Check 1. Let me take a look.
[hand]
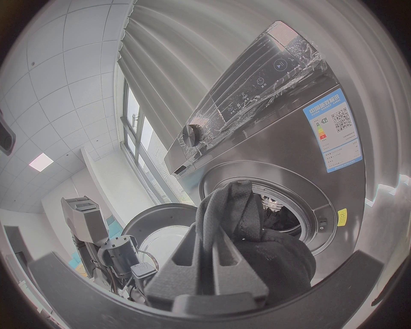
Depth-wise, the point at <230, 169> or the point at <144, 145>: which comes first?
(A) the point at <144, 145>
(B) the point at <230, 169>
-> (B)
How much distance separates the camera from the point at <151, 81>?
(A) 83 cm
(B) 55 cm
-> (A)
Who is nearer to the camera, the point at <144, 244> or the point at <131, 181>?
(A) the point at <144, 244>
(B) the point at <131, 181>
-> (A)
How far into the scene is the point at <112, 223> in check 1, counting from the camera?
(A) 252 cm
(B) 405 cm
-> (A)
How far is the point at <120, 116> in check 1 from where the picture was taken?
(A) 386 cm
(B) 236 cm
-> (B)
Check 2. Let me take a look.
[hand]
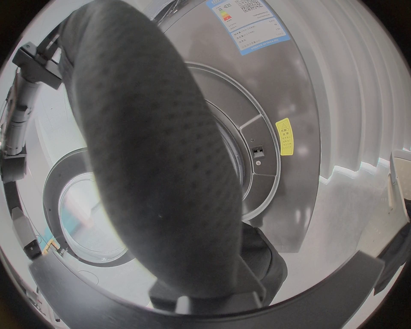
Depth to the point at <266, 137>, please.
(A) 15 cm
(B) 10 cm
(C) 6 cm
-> (A)
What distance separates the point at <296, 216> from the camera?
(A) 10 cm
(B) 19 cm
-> (B)
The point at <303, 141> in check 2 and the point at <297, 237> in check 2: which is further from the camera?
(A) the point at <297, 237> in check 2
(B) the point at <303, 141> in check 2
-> (A)
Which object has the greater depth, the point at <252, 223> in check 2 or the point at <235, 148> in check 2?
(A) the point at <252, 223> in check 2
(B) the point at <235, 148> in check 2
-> (A)
